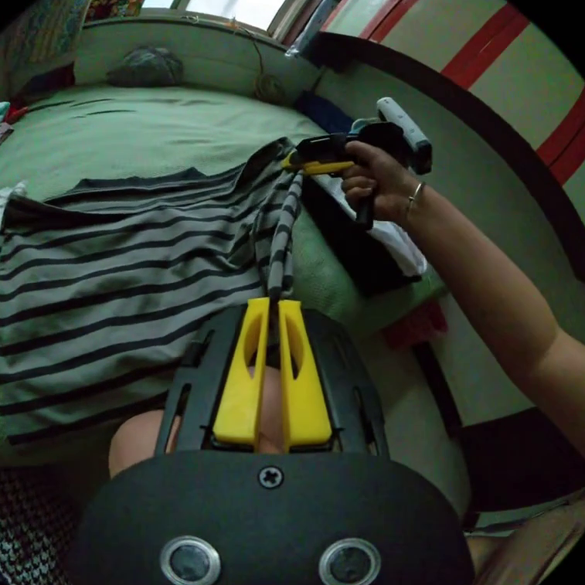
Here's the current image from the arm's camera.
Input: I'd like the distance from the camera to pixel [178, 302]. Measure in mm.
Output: Approximately 287 mm.
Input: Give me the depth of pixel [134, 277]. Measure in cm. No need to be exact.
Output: Approximately 26 cm.
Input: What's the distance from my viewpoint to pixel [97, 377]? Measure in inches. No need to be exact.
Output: Approximately 7 in.
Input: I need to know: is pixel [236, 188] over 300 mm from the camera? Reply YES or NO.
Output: YES.
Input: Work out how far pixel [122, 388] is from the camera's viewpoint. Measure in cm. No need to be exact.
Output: Approximately 20 cm.
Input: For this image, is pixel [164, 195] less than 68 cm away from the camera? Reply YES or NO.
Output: YES.
